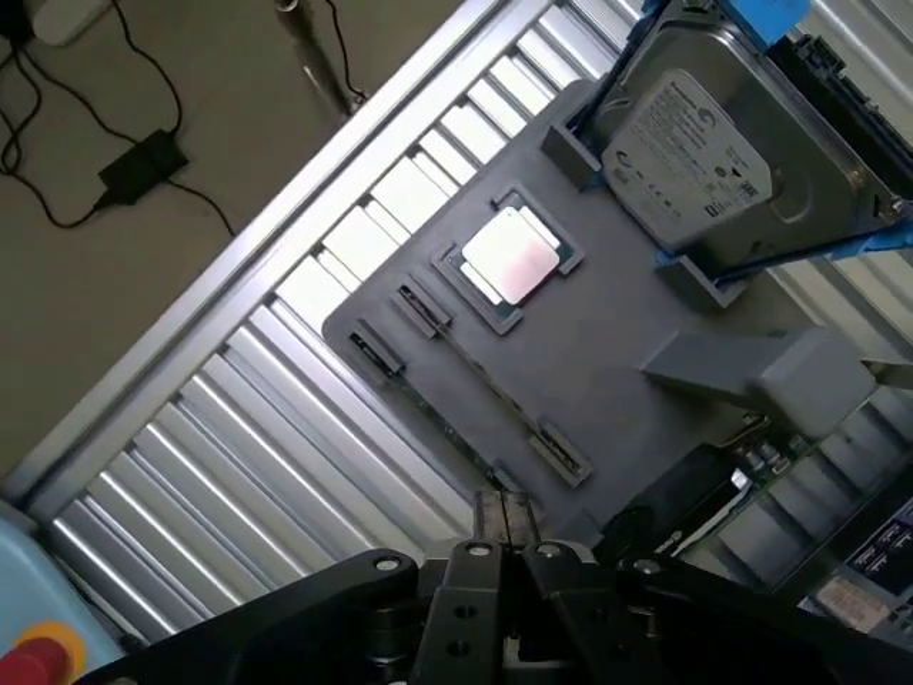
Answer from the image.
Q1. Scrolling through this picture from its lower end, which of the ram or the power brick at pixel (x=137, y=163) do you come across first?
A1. the ram

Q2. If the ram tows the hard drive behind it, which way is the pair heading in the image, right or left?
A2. left

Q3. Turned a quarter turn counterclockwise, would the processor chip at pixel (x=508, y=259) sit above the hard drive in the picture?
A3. no

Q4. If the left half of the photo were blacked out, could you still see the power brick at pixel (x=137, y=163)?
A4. no

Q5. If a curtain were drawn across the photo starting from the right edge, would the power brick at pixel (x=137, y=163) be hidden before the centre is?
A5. no

